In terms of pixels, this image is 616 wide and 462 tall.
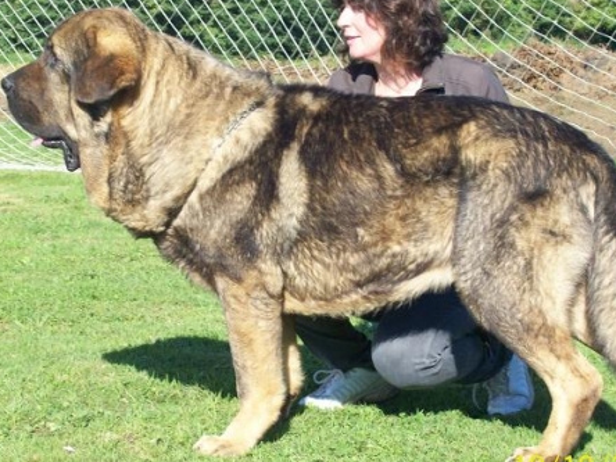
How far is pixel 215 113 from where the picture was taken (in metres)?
4.90

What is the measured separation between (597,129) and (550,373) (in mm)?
10055

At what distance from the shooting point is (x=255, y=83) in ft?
16.4

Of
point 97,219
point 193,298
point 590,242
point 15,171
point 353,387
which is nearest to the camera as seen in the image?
point 590,242

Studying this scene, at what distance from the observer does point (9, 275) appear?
320 inches

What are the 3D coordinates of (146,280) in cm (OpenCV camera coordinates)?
(-109, 34, 806)

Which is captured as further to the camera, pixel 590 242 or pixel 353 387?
pixel 353 387

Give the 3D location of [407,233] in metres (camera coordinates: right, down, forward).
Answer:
(0.39, 0.01, 4.74)

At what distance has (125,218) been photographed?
197 inches

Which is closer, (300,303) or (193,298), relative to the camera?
(300,303)

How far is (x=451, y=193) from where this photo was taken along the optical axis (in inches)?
183

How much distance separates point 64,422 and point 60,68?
1558mm

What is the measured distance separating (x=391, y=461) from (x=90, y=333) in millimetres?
2559

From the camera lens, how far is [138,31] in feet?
16.3

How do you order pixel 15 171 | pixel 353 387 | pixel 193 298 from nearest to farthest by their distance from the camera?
1. pixel 353 387
2. pixel 193 298
3. pixel 15 171

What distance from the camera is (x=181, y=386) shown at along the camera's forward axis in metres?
5.88

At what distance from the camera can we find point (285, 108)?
496 cm

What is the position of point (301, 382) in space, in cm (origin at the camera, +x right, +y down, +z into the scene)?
(-3, 67, 533)

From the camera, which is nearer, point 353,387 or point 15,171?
point 353,387

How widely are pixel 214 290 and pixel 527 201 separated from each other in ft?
4.44

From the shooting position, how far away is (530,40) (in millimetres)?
12550

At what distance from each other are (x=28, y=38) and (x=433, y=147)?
9.69m

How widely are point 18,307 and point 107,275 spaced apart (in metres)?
0.96
